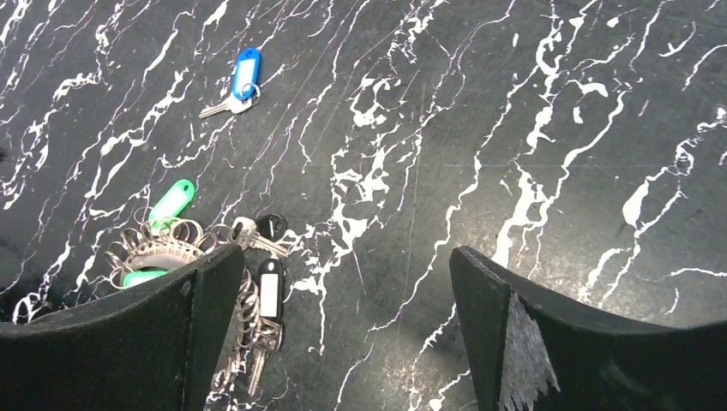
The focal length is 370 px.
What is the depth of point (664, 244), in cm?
20.6
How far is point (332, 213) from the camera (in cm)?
26.9
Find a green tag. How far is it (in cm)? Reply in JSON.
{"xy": [177, 197], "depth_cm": 30.9}
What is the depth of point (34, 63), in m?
0.412
